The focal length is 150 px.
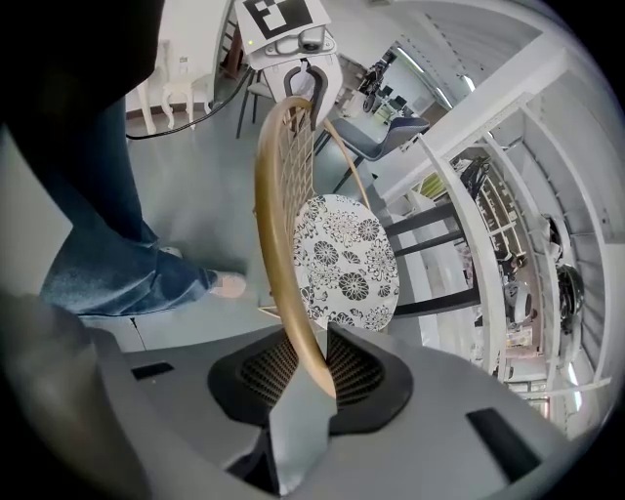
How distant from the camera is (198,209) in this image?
71.1 cm

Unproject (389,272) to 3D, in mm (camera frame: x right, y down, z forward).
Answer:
(242, 71, 439)

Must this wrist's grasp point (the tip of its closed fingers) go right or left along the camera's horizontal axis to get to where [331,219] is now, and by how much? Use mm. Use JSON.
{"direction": "right", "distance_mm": 58}

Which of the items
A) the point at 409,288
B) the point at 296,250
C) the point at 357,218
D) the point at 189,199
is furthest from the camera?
the point at 409,288

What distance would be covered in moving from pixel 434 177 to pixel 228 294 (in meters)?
2.840

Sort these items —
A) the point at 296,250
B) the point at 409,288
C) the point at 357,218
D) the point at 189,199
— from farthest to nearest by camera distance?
the point at 409,288, the point at 189,199, the point at 357,218, the point at 296,250

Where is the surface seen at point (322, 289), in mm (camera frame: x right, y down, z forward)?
(20, 86, 320)

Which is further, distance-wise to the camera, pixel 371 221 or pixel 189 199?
pixel 189 199

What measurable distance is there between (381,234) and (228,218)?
0.797 m

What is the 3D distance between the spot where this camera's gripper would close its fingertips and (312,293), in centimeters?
19.6

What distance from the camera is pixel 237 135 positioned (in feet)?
3.109

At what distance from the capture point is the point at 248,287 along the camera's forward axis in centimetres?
71.9

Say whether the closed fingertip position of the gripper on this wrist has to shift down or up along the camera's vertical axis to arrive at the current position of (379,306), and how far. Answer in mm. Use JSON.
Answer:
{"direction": "down", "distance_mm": 96}

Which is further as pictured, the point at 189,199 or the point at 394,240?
the point at 394,240

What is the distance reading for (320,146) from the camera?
115.2 centimetres

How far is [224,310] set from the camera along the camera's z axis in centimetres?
63.0

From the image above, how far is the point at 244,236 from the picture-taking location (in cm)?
78.2

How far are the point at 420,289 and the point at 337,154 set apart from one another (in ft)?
5.787

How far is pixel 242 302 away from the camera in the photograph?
26.90 inches

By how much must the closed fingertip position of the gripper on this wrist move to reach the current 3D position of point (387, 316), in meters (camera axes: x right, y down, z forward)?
(0.204, 0.124, 0.245)

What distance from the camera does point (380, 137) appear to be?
10.329 ft

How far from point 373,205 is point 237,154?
1263 millimetres

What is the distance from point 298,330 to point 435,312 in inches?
21.73

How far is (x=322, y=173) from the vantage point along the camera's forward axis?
121.1 centimetres

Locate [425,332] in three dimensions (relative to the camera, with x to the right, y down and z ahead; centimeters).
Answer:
(123.3, 90.2, 126.7)

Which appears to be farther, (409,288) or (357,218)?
(409,288)

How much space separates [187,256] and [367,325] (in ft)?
2.793
